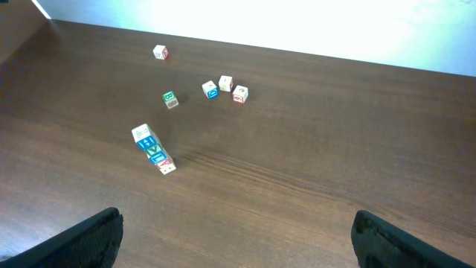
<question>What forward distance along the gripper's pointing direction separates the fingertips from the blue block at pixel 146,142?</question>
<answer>Estimated 31.9 centimeters.</answer>
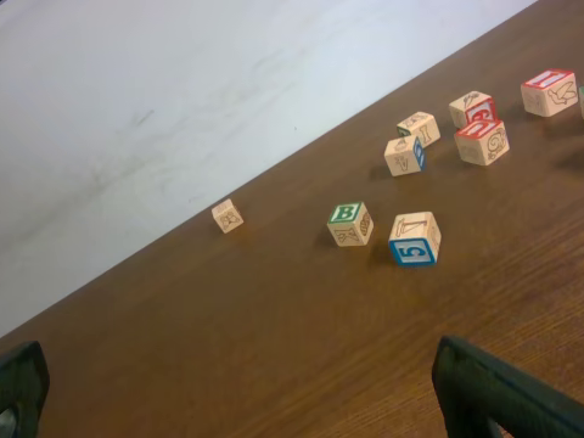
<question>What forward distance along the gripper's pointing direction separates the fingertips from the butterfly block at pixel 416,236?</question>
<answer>Estimated 19.7 centimeters.</answer>
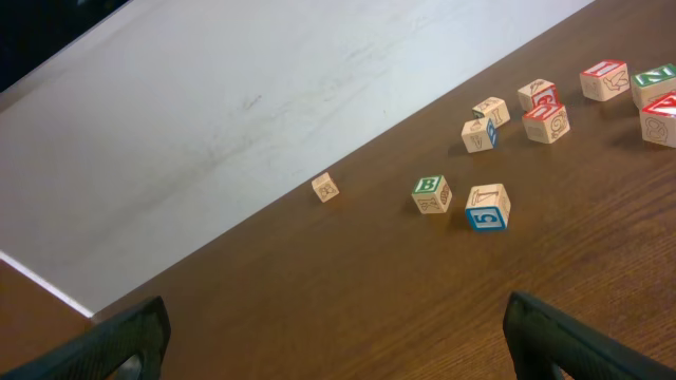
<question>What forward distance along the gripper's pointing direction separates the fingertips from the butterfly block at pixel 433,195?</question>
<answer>Estimated 25.4 centimeters.</answer>
